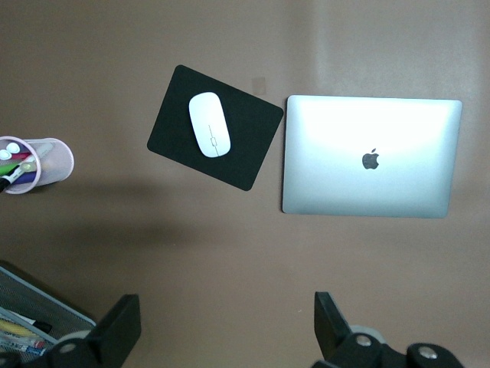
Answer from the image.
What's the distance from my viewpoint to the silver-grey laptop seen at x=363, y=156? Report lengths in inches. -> 20.8 in.
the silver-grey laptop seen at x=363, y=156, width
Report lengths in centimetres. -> 21.0 cm.
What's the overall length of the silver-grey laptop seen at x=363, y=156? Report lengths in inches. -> 12.0 in.
